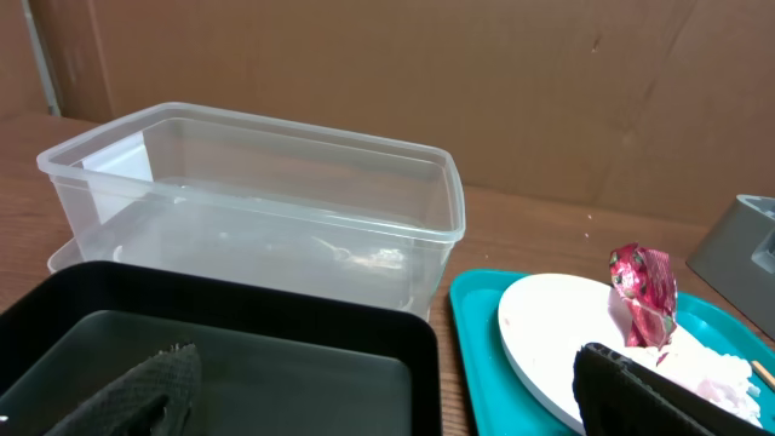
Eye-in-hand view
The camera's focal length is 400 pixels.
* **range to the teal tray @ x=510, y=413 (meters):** 0.277
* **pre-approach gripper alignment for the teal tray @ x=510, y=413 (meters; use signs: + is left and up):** -0.087, -0.173
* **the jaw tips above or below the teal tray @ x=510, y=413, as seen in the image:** above
